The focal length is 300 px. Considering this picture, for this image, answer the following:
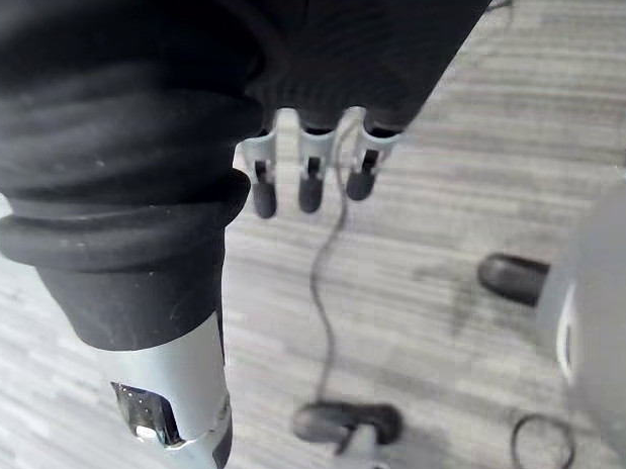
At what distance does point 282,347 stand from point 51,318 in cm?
71.2

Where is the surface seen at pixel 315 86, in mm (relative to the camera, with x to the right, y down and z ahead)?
(0, -38, 80)

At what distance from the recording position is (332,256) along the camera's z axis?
23.24 inches

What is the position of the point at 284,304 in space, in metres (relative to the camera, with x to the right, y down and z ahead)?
(-0.057, 0.141, 0.608)

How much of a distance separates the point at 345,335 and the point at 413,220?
0.243 metres

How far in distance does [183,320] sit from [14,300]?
1.218 m

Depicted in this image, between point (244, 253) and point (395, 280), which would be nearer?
point (395, 280)

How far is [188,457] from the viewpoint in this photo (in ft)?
0.255

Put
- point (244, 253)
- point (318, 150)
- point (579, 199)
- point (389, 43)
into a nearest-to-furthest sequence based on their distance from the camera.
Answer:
point (389, 43) < point (318, 150) < point (579, 199) < point (244, 253)

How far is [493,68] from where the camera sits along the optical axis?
1.810 feet

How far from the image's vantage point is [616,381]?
192 millimetres

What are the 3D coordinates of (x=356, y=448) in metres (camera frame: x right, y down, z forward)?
(0.077, 0.383, 0.542)

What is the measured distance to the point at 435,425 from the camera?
513mm

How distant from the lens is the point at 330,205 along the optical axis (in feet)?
1.970

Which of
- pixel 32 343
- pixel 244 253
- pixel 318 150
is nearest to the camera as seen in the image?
pixel 318 150

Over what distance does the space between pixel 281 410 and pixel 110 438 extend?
1.575 ft

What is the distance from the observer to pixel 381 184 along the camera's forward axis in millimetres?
577

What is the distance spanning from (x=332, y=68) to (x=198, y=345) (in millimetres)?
72

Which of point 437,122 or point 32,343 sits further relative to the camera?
point 32,343

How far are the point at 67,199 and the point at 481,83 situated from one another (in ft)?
2.153

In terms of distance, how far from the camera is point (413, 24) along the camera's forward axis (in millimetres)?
67

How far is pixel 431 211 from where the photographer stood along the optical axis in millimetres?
551
